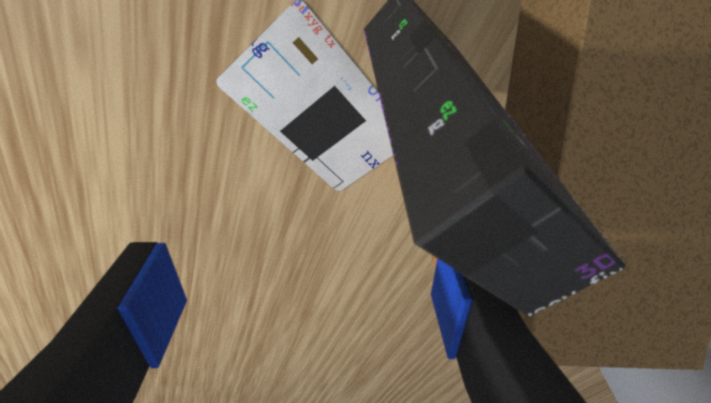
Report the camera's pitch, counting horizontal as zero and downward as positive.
About 49°

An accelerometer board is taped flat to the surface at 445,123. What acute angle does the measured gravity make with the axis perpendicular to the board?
About 90°

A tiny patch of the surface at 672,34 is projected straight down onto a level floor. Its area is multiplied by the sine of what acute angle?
About 56°

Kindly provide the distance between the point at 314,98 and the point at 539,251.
About 13.4 cm

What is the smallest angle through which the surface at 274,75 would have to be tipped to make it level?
About 0°

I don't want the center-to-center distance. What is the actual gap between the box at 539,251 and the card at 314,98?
About 1.2 cm

